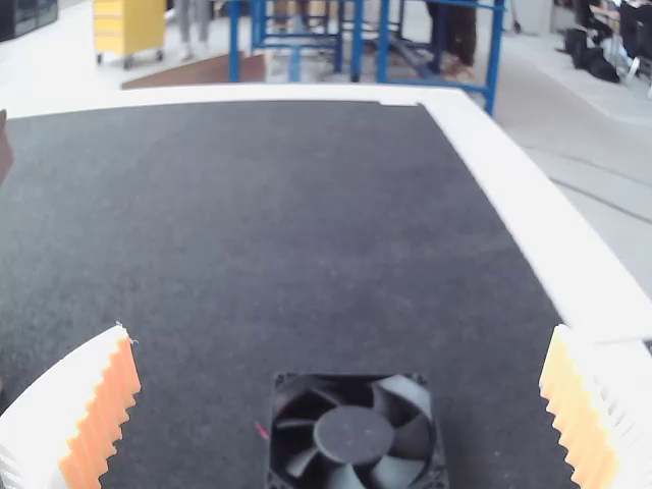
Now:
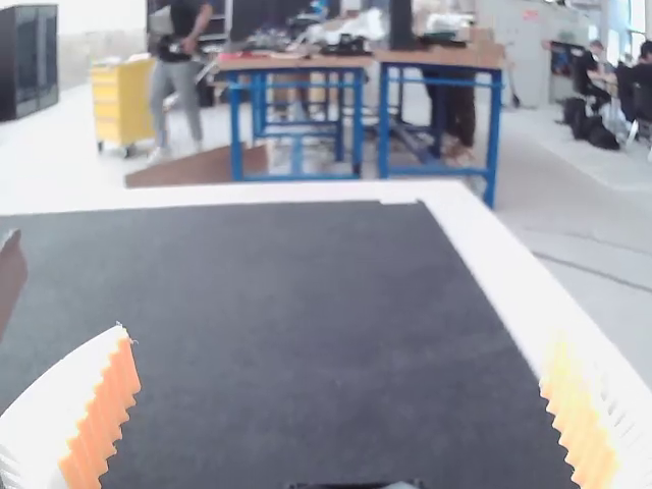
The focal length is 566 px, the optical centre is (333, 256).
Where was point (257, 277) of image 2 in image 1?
[252, 169]
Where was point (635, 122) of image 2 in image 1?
[636, 59]
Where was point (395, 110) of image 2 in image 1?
[396, 27]
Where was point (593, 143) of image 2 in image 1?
[593, 73]
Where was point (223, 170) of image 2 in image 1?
[220, 77]
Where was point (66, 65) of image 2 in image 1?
out of view
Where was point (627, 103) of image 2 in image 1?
[629, 40]
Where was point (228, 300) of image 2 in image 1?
[222, 190]
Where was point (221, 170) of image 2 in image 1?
[218, 77]
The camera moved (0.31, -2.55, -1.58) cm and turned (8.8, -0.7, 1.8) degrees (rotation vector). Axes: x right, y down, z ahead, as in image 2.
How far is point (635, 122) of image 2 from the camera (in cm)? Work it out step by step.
Match in image 1: (636, 59)
Lens distortion: too large to triangulate
Depth: about 559.6 cm
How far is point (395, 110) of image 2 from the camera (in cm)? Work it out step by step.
Match in image 1: (396, 27)
Lens distortion: too large to triangulate
Depth: about 525.2 cm
